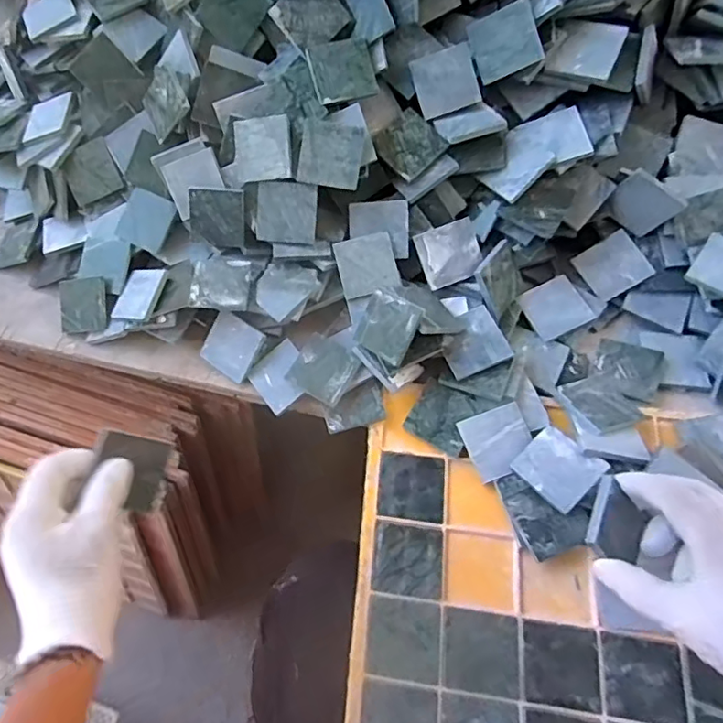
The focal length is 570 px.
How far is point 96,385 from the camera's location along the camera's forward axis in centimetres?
63.8

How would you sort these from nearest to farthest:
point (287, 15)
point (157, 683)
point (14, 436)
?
point (287, 15), point (14, 436), point (157, 683)

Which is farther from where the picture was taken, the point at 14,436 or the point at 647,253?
the point at 14,436

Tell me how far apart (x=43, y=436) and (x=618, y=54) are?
66.2 centimetres

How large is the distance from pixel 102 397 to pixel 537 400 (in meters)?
0.46

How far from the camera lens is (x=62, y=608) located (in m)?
0.30

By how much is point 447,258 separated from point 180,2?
314mm

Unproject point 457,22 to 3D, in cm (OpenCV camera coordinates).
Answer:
(7.8, -28.7, 47.7)

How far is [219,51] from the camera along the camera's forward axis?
0.45 m

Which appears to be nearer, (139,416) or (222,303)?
(222,303)

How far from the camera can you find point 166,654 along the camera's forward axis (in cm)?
79.7

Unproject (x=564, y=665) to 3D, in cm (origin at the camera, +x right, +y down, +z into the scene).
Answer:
(13.1, 20.2, 41.6)

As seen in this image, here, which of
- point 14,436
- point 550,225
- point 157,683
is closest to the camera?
point 550,225

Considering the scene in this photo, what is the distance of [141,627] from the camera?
2.605 ft

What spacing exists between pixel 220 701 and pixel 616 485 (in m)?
0.68

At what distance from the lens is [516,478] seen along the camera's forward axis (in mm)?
450

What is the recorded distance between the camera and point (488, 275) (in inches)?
18.90

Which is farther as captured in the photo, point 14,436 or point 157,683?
point 157,683

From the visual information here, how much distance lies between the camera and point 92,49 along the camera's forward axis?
459 mm

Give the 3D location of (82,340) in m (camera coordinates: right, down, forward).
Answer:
(-0.265, -0.020, 0.507)

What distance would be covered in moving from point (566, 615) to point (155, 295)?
15.70 inches

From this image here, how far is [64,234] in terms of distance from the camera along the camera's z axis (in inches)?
20.44

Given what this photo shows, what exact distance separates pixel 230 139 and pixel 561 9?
0.920ft
